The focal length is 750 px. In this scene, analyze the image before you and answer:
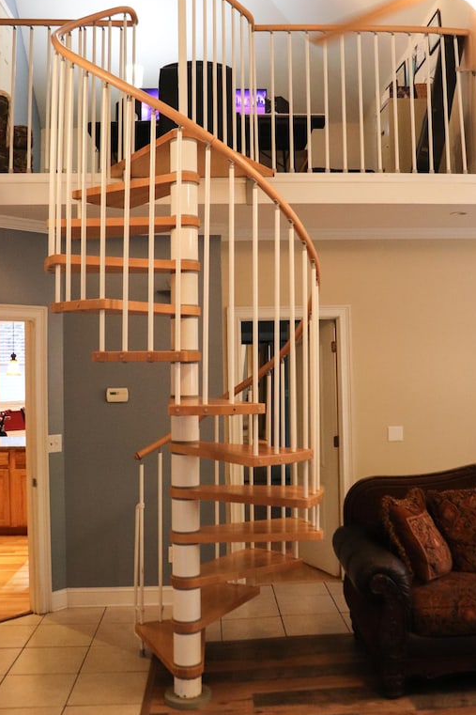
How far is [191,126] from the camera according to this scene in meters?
3.31

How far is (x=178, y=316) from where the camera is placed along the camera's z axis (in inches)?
135

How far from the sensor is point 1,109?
478 cm

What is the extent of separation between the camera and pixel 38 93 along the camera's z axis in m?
7.61

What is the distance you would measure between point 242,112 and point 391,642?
3054 millimetres

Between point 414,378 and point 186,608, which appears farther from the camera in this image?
point 414,378

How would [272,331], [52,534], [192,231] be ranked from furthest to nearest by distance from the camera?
[272,331] > [52,534] > [192,231]

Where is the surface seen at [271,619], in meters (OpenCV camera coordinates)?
(0.22, 1.68, 4.87)

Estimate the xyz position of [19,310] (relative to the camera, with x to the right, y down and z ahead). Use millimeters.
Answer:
(-1453, -314, 5030)

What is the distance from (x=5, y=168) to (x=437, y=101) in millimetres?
2879

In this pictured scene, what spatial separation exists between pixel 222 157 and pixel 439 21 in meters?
2.60

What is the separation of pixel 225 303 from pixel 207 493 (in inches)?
85.0

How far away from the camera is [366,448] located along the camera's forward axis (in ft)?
18.4

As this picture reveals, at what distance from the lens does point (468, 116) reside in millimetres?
4797

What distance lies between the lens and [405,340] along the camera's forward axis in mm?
5625

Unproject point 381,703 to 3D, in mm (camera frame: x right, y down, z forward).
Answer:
(693, 1663, 3653)

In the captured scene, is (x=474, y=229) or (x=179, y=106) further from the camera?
(x=474, y=229)

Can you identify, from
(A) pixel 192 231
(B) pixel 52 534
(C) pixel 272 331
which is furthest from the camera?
(C) pixel 272 331

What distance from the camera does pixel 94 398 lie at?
530 centimetres

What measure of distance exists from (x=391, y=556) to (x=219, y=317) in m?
2.25

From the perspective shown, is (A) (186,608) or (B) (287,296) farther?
(B) (287,296)

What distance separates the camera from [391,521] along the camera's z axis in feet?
13.6

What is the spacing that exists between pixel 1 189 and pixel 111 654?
2.78m
